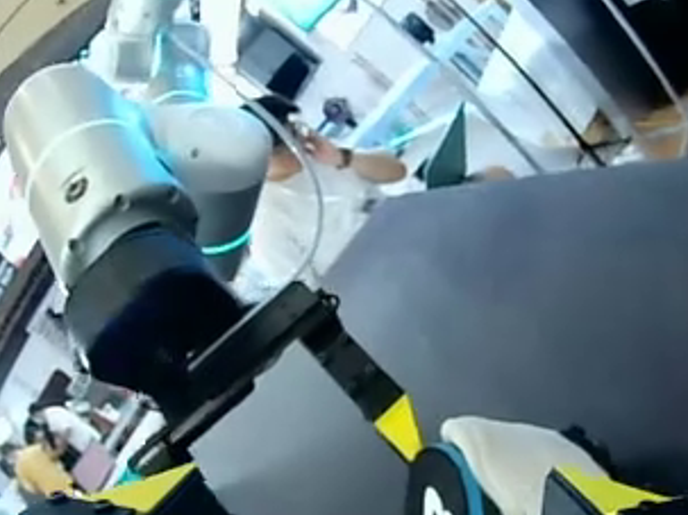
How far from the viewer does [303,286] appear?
230 millimetres

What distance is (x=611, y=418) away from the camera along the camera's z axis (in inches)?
9.53

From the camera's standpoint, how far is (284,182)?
1.44m

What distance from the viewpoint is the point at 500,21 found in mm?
2289

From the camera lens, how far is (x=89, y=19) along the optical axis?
15.605 feet

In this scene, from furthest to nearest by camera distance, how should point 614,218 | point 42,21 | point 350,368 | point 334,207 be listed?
point 42,21 → point 334,207 → point 614,218 → point 350,368

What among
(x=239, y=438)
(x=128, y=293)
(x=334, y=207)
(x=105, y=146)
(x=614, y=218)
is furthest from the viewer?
(x=334, y=207)

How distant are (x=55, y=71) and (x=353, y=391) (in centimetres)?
31.0

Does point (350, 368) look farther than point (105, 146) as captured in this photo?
No

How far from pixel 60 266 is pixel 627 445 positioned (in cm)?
33.3

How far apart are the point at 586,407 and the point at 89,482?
267.0cm

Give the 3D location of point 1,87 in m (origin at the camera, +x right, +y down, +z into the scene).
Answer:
(-4.239, -2.165, 4.545)

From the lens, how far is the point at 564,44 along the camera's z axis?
1629 mm

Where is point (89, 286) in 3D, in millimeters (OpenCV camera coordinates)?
(-99, 10, 168)

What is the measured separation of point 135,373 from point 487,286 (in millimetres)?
367

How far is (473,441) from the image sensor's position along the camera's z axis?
16.5 centimetres

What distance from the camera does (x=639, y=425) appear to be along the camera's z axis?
0.22 m

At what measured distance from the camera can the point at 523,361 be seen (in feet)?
1.14

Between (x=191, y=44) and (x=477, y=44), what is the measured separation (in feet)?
7.32

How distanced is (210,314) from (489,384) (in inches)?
9.76

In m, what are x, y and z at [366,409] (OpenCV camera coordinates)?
(0.010, 0.068, 0.209)

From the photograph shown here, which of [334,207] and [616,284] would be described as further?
[334,207]

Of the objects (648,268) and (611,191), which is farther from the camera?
(611,191)
